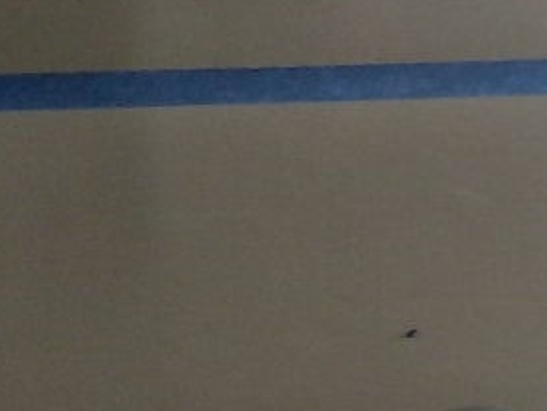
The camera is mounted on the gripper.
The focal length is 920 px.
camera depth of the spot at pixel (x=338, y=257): 0.237 m
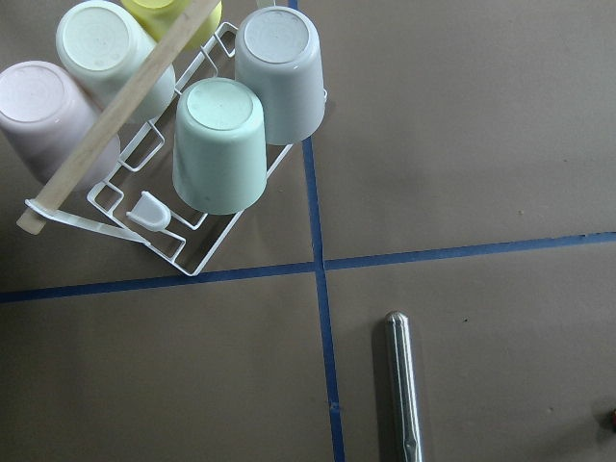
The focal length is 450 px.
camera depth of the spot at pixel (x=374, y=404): 0.424 m
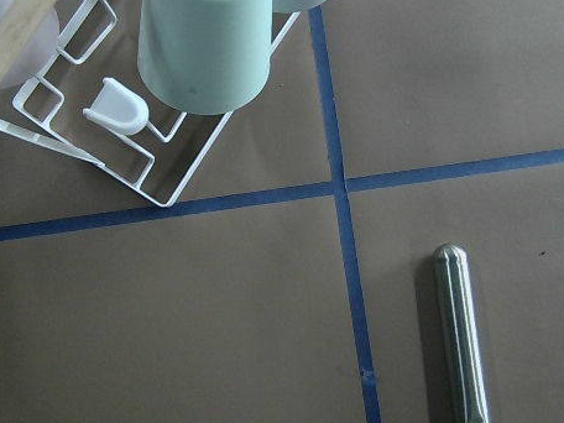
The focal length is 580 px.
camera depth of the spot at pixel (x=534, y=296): 0.406 m
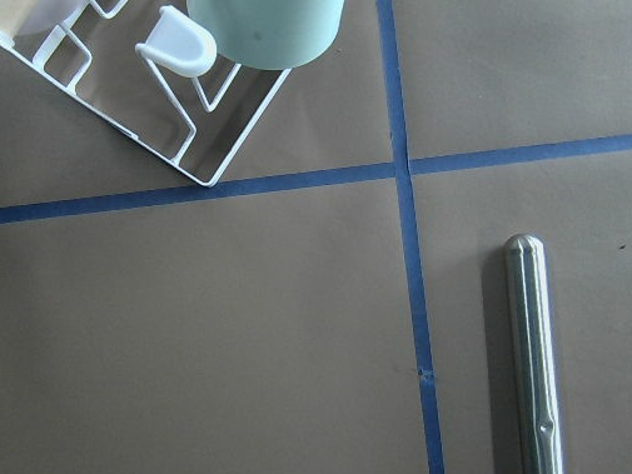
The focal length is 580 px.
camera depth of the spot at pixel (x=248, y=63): 0.270 m
